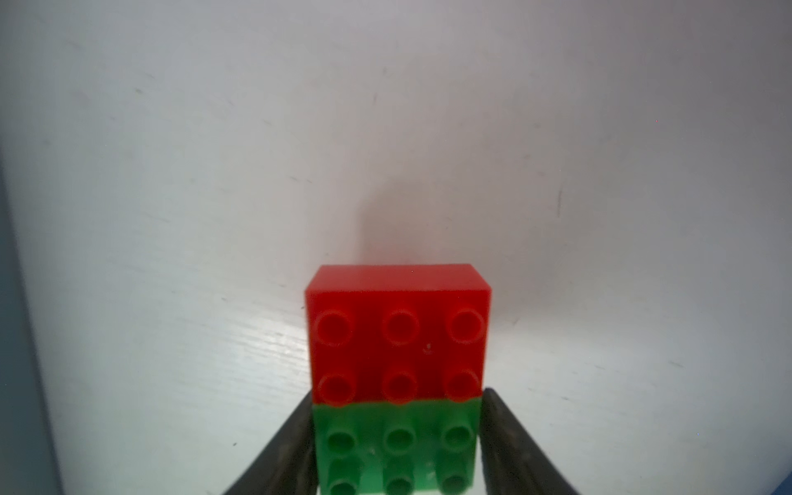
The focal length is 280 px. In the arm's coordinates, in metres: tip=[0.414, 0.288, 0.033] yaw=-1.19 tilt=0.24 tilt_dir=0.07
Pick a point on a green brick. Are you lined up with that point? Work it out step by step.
Green brick: pixel (396, 446)
Spot straight below the gripper: (400, 404)
Offset right in the image ≈ -0.003 m
Offset up in the image ≈ 0.007 m (measured in the arm's xy plane; from this camera angle, the point appears below the landing spot)
Image right, in the arm's axes = (cos(yaw), sin(yaw)) = (cos(-1.19), sin(-1.19)) = (0.372, -0.928)
Image up, in the arm's axes = (-sin(yaw), cos(yaw)) = (0.928, 0.372)
Move = offset right * image right + offset up * image up = -0.003 * (0.372, -0.928) + 0.007 * (0.928, 0.372) = (0.005, 0.005) m
New position = tip + move = (0.414, 0.288) + (0.005, 0.005) = (0.419, 0.293) m
Length of the move = sqrt(0.005^2 + 0.005^2) = 0.007 m
Lined up (within 0.02 m)? 0.007 < 0.02, so yes
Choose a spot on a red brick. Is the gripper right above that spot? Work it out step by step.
Red brick: pixel (399, 342)
Spot straight below the gripper: (400, 404)
Offset right in the image ≈ -0.002 m
Offset up in the image ≈ 0.035 m
Image right, in the arm's axes = (cos(yaw), sin(yaw)) = (cos(-1.19), sin(-1.19)) = (0.372, -0.928)
Image up, in the arm's axes = (-sin(yaw), cos(yaw)) = (0.928, 0.372)
Move = offset right * image right + offset up * image up = -0.002 * (0.372, -0.928) + 0.035 * (0.928, 0.372) = (0.032, 0.015) m
New position = tip + move = (0.414, 0.288) + (0.032, 0.015) = (0.446, 0.303) m
Length of the move = sqrt(0.032^2 + 0.015^2) = 0.035 m
Lined up (within 0.02 m)? 0.035 >= 0.02, so no
